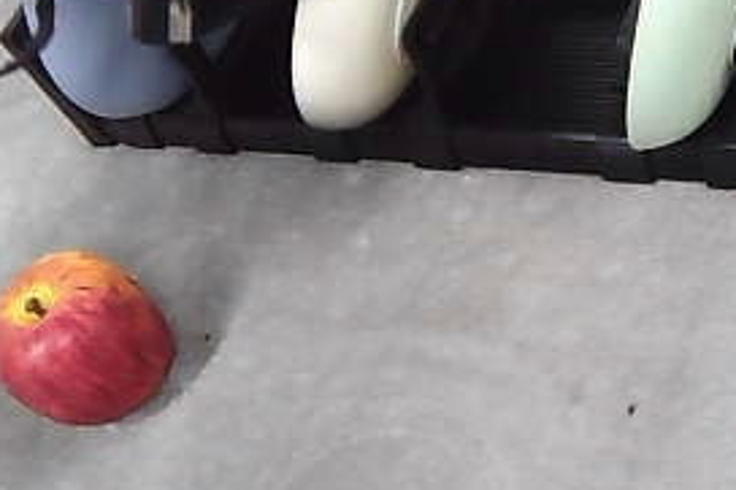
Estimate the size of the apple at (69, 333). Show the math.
Real size ≈ 7.4 cm
Opposite edges: (16, 280), (140, 404)
Size in the image = √((140 - 16)² + (404 - 280)²) = 175 px
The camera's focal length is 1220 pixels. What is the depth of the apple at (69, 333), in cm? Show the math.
Distance = focal length · real size / size in the image = 1220 · 7.4 / 175 = 51.6 cm
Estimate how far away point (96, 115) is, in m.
0.590
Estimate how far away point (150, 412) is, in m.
0.553
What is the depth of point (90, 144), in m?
0.671
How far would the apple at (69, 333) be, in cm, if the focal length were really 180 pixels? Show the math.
Distance = focal length · real size / size in the image = 180 · 7.4 / 175 = 7.6 cm
